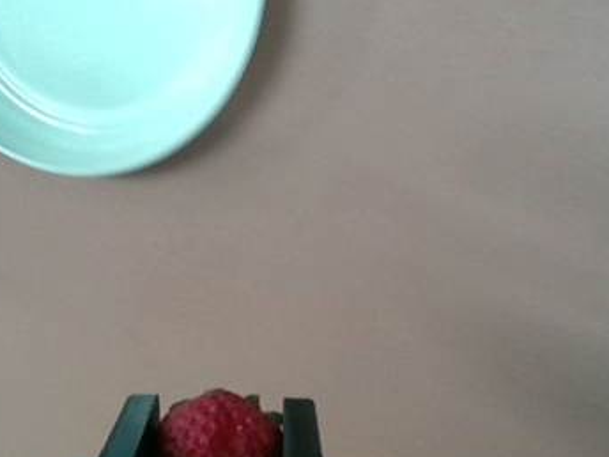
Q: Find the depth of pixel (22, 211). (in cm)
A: 38 cm
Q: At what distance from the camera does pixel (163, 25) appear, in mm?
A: 320 mm
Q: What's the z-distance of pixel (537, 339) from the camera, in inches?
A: 13 in
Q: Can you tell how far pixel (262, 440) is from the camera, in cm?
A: 15 cm
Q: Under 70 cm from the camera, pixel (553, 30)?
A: Yes
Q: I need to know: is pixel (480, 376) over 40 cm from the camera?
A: No
